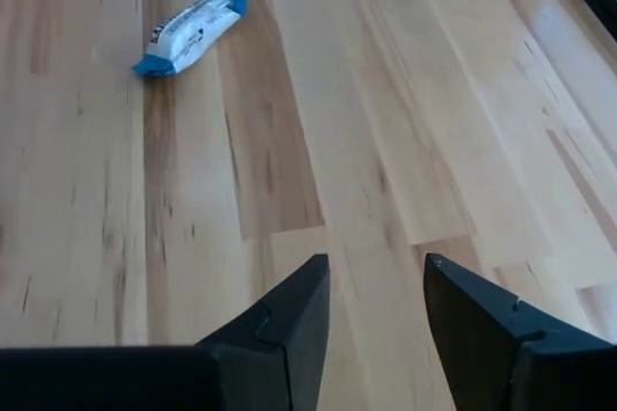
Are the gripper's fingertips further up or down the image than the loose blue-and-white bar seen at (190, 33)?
The gripper's fingertips are further down in the image.
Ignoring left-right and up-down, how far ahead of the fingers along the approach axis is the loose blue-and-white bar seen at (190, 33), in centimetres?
The axial distance from the jaws to the loose blue-and-white bar seen at (190, 33) is 13.9 centimetres.
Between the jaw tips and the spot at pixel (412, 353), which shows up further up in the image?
In the image, the jaw tips appear further up.
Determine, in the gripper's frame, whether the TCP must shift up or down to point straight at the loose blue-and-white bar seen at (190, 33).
In the tool frame, pointing straight at the loose blue-and-white bar seen at (190, 33) requires the gripper to move up.
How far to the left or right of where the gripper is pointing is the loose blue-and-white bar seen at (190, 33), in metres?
Laterally, the loose blue-and-white bar seen at (190, 33) lies away from the gripper tips by 0.102 metres left.
